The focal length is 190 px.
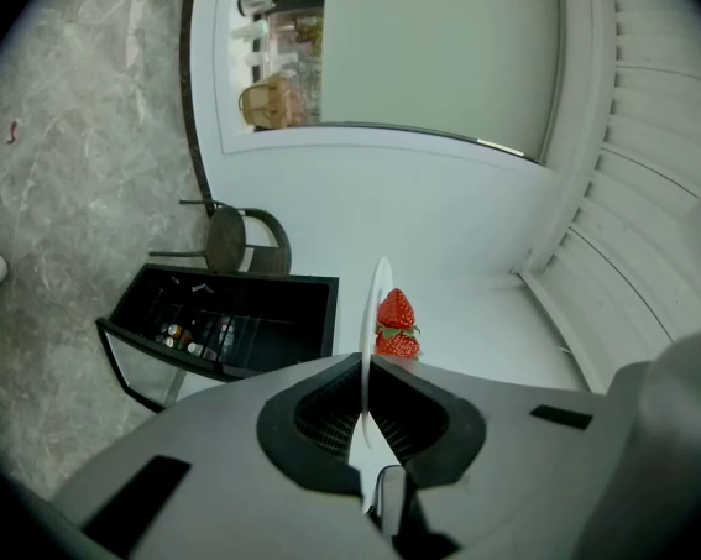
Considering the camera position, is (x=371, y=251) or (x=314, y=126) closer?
(x=314, y=126)

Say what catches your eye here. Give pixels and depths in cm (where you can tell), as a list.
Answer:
- fridge shelves (200, 333): 80.6 cm
- plate (375, 309)
- strawberries (396, 325): 14.9 cm

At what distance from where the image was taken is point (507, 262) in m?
1.377

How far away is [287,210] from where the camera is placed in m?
1.141

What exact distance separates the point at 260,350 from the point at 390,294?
83.5 centimetres

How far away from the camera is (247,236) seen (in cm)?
122.3

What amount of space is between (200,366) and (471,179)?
154.0cm

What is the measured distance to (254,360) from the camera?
0.756 metres

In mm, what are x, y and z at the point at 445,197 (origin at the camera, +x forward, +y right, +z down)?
(1035, 609, -529)

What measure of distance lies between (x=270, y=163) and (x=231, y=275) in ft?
2.318

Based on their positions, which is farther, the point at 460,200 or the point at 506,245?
the point at 506,245

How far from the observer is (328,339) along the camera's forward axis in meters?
0.548

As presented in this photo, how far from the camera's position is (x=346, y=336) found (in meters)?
1.141

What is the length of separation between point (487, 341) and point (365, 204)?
126.4cm

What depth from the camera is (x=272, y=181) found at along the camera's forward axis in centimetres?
100.5

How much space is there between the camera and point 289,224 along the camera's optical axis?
1.210 metres

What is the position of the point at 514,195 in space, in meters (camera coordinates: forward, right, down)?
(0.963, 1.166, -0.584)
